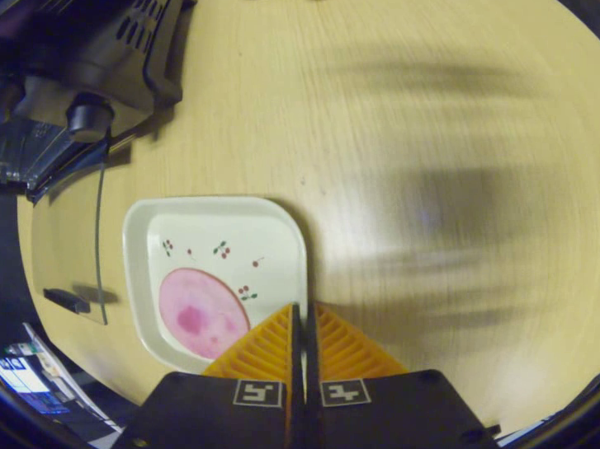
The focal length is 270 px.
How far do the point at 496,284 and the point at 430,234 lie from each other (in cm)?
5.2

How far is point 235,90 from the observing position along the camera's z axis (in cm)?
15.2

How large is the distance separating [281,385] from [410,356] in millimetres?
90

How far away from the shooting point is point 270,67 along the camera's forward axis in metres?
0.143

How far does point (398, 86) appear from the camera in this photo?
0.387ft

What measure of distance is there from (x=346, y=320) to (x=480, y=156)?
0.122 metres

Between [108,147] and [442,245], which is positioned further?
[108,147]

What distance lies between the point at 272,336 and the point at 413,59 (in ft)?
0.611

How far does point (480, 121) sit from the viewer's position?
0.343 ft

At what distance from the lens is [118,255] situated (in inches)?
8.09

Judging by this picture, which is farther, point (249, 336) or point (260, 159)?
point (260, 159)

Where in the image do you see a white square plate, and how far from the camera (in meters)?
(198, 250), 0.164 meters

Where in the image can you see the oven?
[82, 44]

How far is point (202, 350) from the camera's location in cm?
16.8

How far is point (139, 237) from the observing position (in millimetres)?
177

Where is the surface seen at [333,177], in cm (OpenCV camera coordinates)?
(1.8, -2.7, 13.3)

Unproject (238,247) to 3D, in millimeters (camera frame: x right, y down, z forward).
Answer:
(-37, 16, 154)

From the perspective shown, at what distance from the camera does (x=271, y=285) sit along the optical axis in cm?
14.9

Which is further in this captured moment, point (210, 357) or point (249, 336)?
point (210, 357)
